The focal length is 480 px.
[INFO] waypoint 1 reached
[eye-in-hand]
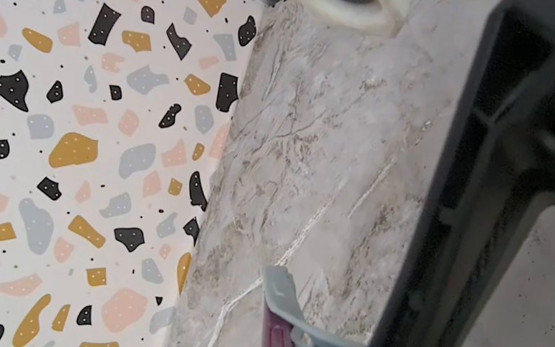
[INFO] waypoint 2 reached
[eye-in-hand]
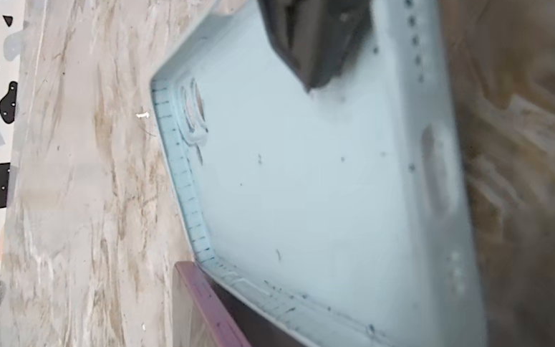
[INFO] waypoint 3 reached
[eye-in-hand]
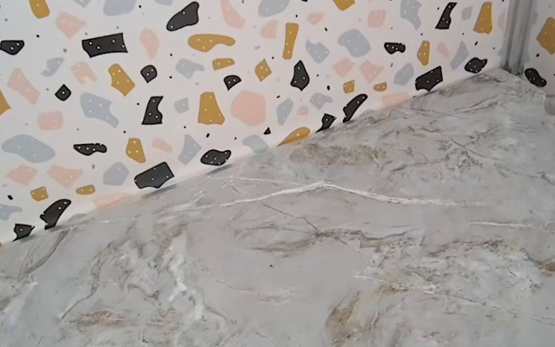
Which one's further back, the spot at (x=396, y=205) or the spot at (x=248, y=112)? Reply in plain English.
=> I think the spot at (x=248, y=112).
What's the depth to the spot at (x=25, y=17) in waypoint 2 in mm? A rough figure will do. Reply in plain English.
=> Somewhere near 572 mm.
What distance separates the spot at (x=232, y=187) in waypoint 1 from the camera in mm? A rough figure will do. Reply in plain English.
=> The camera is 647 mm from the spot at (x=232, y=187) in waypoint 1.
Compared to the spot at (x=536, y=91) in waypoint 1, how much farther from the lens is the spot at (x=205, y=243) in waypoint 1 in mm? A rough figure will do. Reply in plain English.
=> by 578 mm
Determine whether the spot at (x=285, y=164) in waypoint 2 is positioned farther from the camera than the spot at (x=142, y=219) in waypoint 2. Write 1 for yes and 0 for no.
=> 0
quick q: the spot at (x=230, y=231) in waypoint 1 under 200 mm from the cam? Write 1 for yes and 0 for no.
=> 0
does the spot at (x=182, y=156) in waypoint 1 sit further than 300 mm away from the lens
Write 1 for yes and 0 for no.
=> 1
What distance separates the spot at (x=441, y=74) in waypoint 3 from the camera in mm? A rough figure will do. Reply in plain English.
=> Looks like 881 mm.
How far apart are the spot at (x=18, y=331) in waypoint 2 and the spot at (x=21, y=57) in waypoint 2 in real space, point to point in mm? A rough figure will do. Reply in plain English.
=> 294 mm or so.
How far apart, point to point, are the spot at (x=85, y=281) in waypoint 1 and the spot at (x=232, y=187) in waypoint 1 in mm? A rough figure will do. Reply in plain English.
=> approx 223 mm
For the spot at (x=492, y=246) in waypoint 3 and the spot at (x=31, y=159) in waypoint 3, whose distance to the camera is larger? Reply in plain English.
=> The spot at (x=31, y=159) in waypoint 3 is further away.
